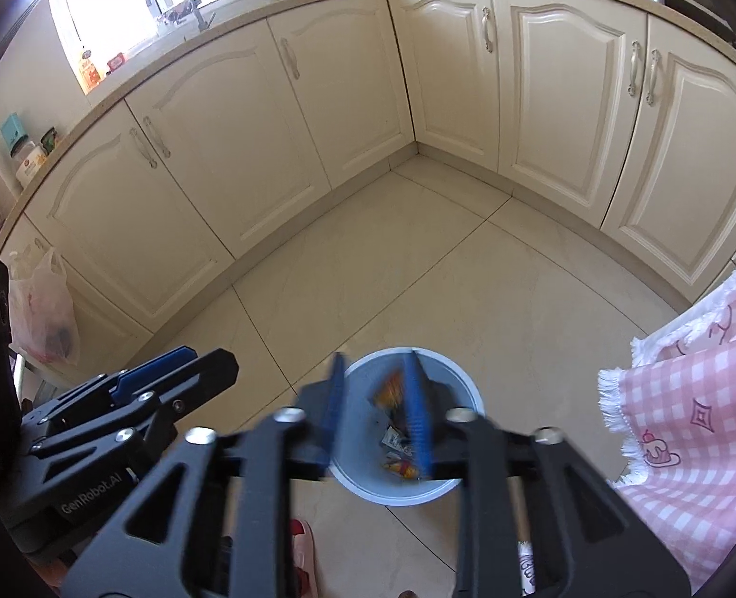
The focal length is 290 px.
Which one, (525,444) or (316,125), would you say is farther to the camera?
(316,125)

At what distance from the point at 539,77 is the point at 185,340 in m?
1.39

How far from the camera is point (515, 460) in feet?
0.20

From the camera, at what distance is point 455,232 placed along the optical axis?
0.90 m

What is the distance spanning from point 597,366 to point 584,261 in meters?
0.34

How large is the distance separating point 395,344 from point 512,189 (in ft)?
2.25

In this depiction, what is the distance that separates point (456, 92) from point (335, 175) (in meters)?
0.52

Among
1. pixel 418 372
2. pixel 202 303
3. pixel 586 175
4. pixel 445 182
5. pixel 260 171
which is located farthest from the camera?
pixel 445 182

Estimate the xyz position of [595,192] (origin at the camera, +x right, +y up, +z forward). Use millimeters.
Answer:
(639, 291, 602)

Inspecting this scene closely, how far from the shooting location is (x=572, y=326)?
636 millimetres

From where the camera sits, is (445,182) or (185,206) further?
(445,182)

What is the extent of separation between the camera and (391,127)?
998 mm

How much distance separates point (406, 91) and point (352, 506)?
133.3 centimetres

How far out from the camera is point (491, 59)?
55.9cm

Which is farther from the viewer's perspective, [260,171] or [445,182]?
[445,182]

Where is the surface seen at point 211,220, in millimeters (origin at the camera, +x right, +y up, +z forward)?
(-487, 238, 796)

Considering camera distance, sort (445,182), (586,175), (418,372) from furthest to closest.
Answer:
1. (445,182)
2. (586,175)
3. (418,372)

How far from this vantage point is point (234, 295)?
3.202ft

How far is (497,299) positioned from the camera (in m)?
0.74

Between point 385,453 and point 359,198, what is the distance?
898 mm

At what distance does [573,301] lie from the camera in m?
0.67

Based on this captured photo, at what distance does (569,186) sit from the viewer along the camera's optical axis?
672mm

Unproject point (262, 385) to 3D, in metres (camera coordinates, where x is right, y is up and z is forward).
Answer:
(-0.296, -0.244, 0.762)
